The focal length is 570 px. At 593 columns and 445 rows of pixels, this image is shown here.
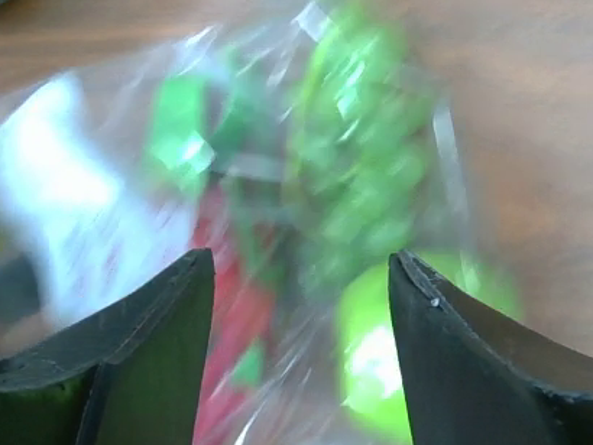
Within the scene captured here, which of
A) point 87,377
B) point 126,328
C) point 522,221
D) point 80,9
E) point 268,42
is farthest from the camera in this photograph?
point 80,9

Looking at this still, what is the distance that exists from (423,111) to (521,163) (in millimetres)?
50

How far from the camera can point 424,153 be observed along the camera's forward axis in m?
0.263

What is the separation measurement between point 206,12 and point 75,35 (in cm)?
8.5

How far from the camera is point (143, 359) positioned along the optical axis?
8.7cm

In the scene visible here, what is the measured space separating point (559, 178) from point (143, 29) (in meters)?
0.224

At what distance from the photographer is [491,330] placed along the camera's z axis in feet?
0.296

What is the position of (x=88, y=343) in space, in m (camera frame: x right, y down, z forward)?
(-0.031, 0.018, 0.085)

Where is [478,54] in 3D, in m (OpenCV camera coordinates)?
(0.081, -0.075, 0.249)

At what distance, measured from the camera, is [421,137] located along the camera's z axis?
0.262 m

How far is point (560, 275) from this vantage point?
0.836 feet

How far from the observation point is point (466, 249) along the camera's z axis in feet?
0.877

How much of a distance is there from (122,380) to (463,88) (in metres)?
0.218

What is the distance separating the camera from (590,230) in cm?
24.7

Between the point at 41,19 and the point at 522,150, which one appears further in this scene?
the point at 41,19

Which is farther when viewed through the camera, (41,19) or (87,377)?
(41,19)

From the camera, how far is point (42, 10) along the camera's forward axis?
1.072 ft

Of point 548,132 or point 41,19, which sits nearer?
point 548,132

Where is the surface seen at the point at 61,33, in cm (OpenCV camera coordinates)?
(-13.7, -11.0, 32.5)

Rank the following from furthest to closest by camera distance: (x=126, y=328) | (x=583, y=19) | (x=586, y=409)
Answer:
(x=583, y=19) > (x=126, y=328) > (x=586, y=409)

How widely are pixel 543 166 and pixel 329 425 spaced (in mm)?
173

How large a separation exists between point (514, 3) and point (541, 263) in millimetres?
116

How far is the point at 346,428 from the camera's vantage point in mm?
307
